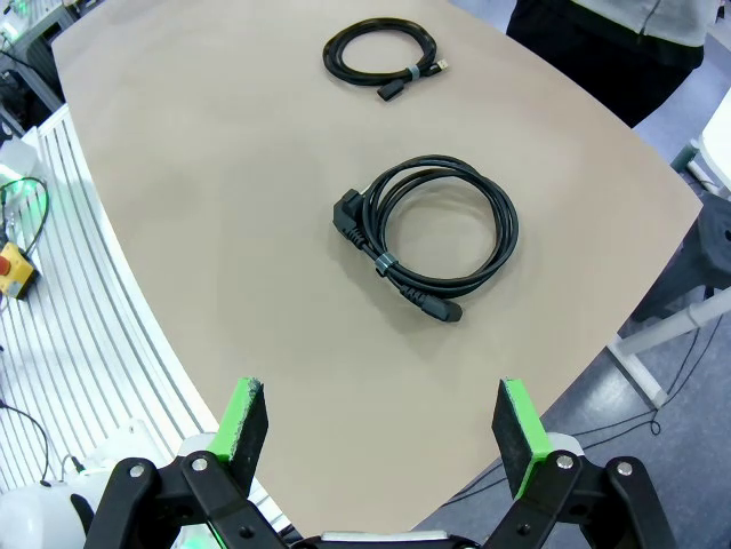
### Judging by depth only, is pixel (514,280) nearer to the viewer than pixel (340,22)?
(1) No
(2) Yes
2

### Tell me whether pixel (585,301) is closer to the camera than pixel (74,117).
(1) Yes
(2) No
1

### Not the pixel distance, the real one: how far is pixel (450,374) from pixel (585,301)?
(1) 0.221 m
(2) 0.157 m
2

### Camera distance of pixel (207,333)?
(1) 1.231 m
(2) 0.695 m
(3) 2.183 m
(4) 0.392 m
4

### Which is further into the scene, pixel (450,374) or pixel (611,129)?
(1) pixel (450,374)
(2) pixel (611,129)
2

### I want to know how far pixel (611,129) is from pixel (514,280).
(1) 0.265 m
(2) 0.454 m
1

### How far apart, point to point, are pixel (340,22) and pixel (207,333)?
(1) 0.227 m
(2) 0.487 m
2

